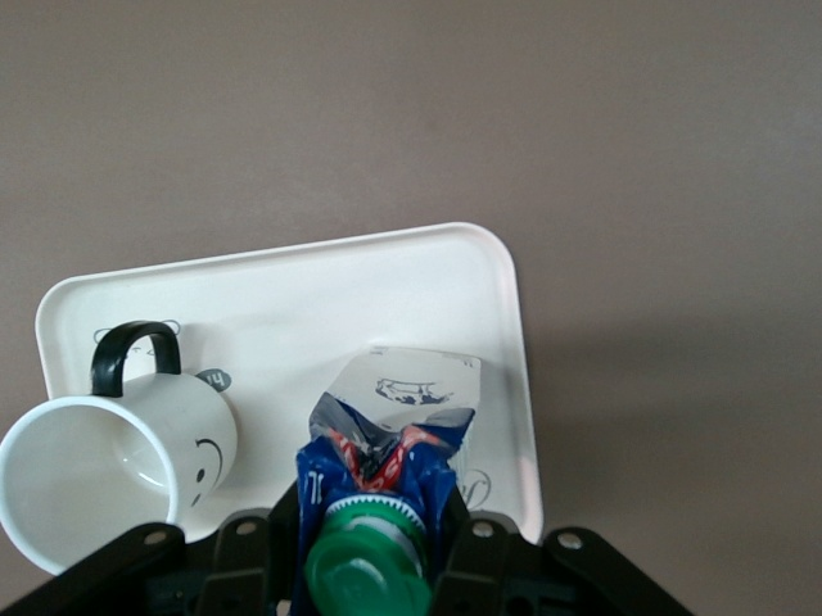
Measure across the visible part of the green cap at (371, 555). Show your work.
True size ≈ 2.7 cm
Endpoints: (308, 555), (424, 555)
Size in the image = 424 − 308 = 116 px
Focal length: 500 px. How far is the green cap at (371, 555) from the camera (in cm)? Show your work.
Depth = focal length × true size ÷ size in the image = 500 × 2.7 ÷ 116 = 11.6 cm
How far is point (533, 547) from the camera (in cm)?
11.2
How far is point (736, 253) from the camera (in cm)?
30.2
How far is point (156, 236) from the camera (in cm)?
32.3
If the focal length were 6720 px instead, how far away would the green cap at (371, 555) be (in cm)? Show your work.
Depth = focal length × true size ÷ size in the image = 6720 × 2.7 ÷ 116 = 156.4 cm
